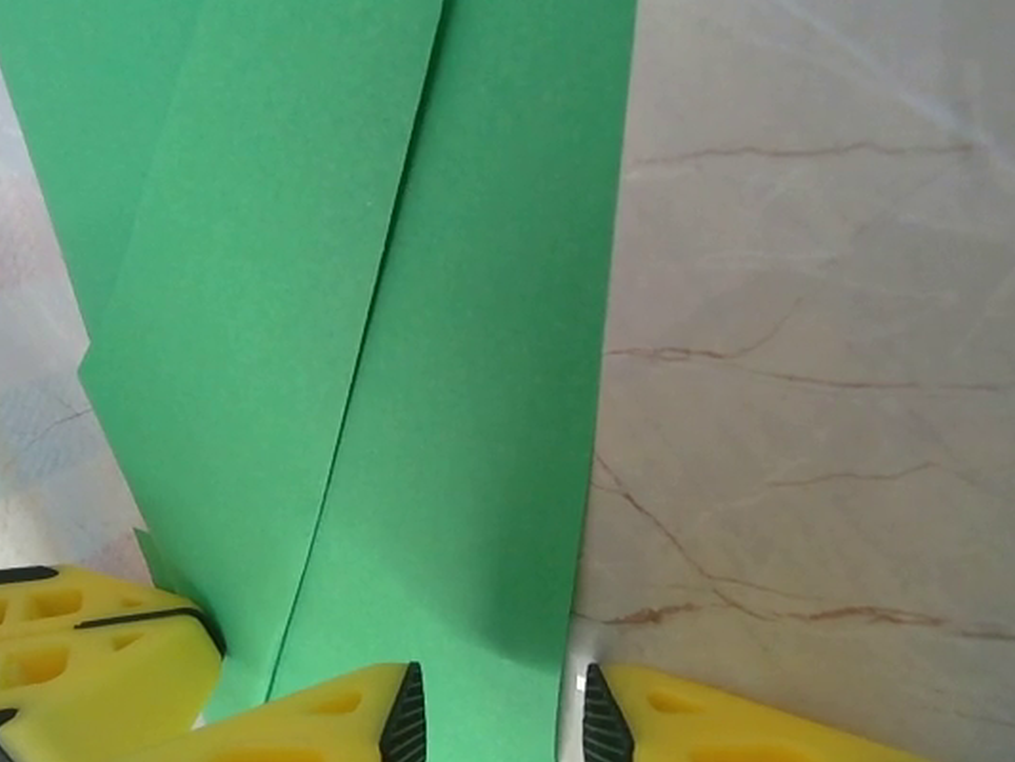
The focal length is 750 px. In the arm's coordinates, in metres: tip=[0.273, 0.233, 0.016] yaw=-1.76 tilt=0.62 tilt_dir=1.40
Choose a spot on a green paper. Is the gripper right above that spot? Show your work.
Green paper: at (444, 559)
Where the gripper would land: (533, 667)
Error right in the picture ≈ -0.014 m
Error up in the picture ≈ 0.011 m
Picture right, in the arm's axes = (cos(yaw), sin(yaw)) = (cos(-1.76), sin(-1.76)) = (-0.188, -0.982)
Picture up, in the arm's axes = (-sin(yaw), cos(yaw)) = (0.982, -0.188)
Move = error right × picture right + error up × picture up = -0.014 × (-0.188, -0.982) + 0.011 × (0.982, -0.188) = (0.013, 0.012) m
Goal = tip + move = (0.273, 0.233) + (0.013, 0.012) = (0.286, 0.245) m
Distance to move = √(0.013² + 0.012²) = 0.018 m
Lined up (within 0.02 m)? 0.018 < 0.02, so yes
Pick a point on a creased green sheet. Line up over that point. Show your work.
Creased green sheet: at (92, 39)
Where the gripper would land: (533, 667)
Error right in the picture ≈ -0.068 m
Error up in the picture ≈ 0.074 m
Picture right, in the arm's axes = (cos(yaw), sin(yaw)) = (cos(-1.76), sin(-1.76)) = (-0.188, -0.982)
Picture up, in the arm's axes = (-sin(yaw), cos(yaw)) = (0.982, -0.188)
Move = error right × picture right + error up × picture up = -0.068 × (-0.188, -0.982) + 0.074 × (0.982, -0.188) = (0.085, 0.053) m
Goal = tip + move = (0.273, 0.233) + (0.085, 0.053) = (0.358, 0.286) m
Distance to move = √(0.085² + 0.053²) = 0.100 m
Lined up to begin with (within 0.02 m)? 0.100 ≥ 0.02, so no
